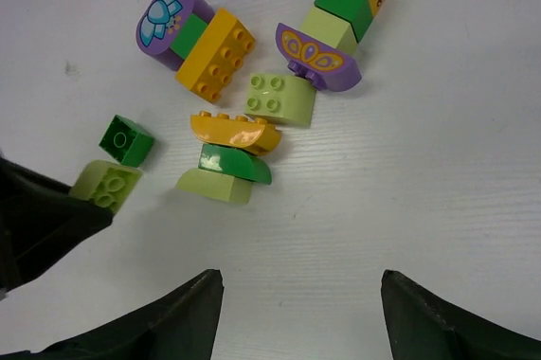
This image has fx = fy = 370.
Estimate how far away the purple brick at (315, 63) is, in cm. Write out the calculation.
Real span ≈ 6.2 cm
Edge pixels: (277, 45), (357, 84)
Span in the image = √((357 − 277)² + (84 − 45)²) = 89 px
Distance = focal length × real span / span in the image = 370 × 6.2 / 89 = 25.8 cm
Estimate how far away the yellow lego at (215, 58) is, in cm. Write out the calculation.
Real span ≈ 6.2 cm
Edge pixels: (193, 92), (240, 22)
Span in the image = √((240 − 193)² + (92 − 22)²) = 84 px
Distance = focal length × real span / span in the image = 370 × 6.2 / 84 = 27.3 cm
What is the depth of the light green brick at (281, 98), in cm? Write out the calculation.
Real span ≈ 4.9 cm
Edge pixels: (248, 93), (313, 104)
Span in the image = √((313 − 248)² + (104 − 93)²) = 66 px
Distance = focal length × real span / span in the image = 370 × 4.9 / 66 = 27.5 cm
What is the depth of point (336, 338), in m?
0.273
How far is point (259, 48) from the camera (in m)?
0.296
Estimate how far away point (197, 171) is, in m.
0.277
